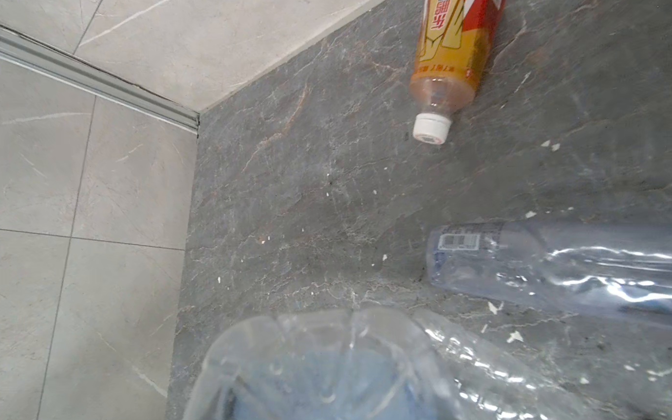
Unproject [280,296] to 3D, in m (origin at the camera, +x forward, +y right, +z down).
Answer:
(0.440, -0.076, 0.110)

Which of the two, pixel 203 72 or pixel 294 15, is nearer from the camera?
pixel 294 15

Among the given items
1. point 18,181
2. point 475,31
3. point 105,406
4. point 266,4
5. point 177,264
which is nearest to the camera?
point 475,31

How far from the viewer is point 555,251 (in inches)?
7.96

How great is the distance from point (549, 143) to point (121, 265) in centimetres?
72.3

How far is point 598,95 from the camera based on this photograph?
0.246 m

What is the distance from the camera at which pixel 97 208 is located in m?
0.625

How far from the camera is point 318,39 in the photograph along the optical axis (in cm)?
47.9

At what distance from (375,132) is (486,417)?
0.276 m

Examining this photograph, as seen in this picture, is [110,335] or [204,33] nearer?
[204,33]

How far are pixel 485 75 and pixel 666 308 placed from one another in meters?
0.215

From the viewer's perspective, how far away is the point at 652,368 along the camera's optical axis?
202 millimetres

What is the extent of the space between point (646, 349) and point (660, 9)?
21.4 centimetres

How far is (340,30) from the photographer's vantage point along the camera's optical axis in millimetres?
450

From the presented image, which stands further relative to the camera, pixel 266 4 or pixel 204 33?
pixel 204 33

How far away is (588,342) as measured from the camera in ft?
0.734

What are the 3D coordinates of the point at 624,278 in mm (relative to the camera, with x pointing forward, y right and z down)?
(181, 158, 35)

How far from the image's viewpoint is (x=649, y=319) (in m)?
0.181

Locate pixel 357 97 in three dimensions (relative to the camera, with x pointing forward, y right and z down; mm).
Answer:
(409, 25, -130)

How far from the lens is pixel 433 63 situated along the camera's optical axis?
0.276m

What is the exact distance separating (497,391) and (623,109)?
0.206 m

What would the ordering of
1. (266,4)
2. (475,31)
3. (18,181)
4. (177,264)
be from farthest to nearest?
(177,264) > (18,181) > (266,4) > (475,31)

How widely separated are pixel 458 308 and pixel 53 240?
0.670m
